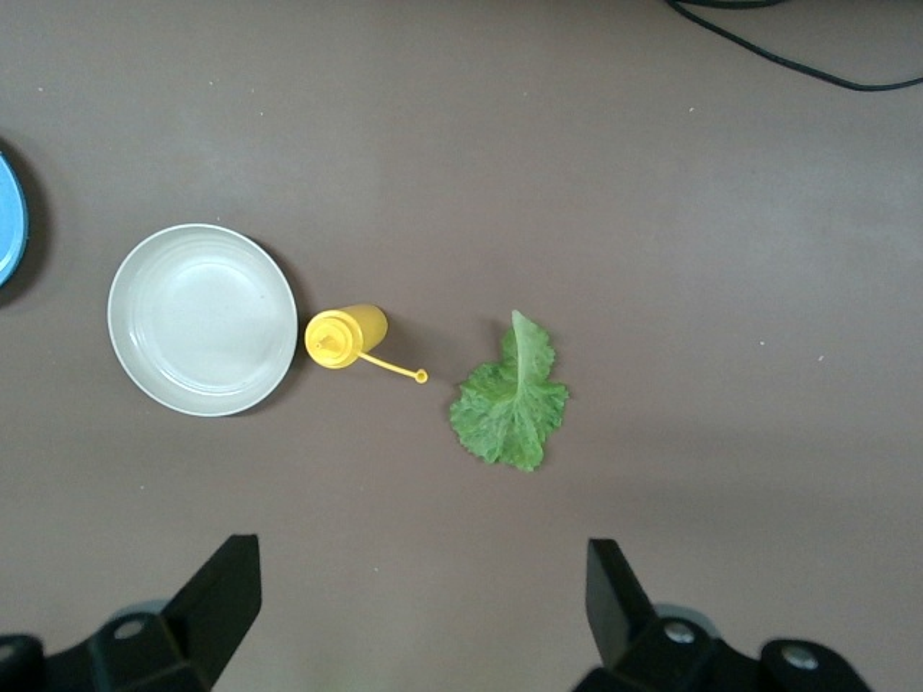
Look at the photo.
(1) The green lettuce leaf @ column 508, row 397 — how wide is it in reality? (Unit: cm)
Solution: Probably around 10.9 cm.
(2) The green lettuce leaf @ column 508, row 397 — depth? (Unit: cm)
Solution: Looks like 57.7 cm.
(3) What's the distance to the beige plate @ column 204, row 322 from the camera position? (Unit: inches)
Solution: Maybe 23.1 in.
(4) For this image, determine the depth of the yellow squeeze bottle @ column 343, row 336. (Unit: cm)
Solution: It's about 44.2 cm away.
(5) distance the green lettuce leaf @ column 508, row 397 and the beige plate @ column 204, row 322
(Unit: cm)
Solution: Estimated: 33.0 cm.
